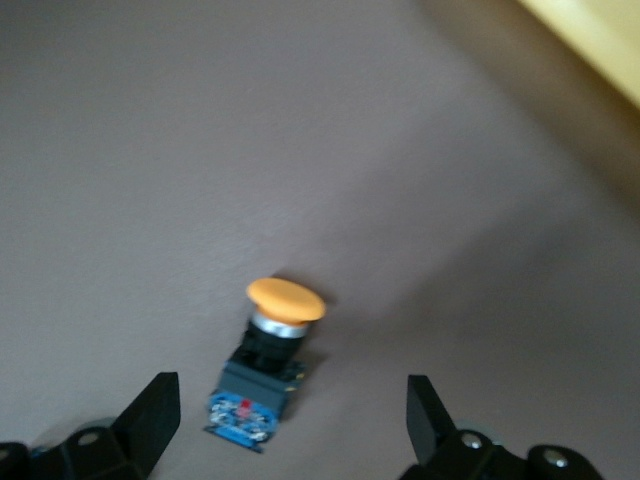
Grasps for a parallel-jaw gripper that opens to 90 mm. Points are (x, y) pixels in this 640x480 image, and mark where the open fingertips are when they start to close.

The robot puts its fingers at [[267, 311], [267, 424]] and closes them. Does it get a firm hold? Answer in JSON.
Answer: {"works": false, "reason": "too_narrow"}

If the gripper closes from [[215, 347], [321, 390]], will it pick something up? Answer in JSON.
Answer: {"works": true}

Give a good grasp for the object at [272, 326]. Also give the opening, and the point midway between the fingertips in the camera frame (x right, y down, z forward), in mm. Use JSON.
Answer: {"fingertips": [[222, 335], [324, 375]], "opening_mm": 59, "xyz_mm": [-27, 61, 208]}

